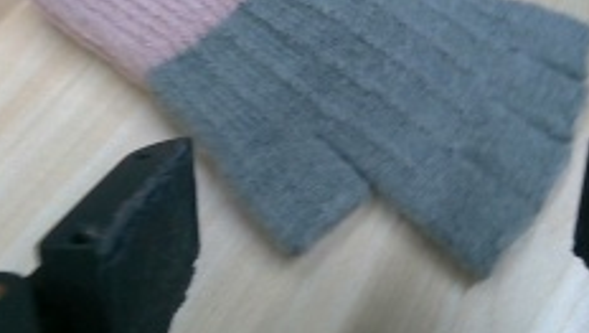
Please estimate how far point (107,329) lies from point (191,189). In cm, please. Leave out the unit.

3.0

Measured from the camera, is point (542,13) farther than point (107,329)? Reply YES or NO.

YES

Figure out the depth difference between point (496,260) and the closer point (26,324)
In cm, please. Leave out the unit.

8.1

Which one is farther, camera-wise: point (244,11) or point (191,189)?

point (244,11)

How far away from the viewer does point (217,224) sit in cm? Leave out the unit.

14.8

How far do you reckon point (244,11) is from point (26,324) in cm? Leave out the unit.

13.2

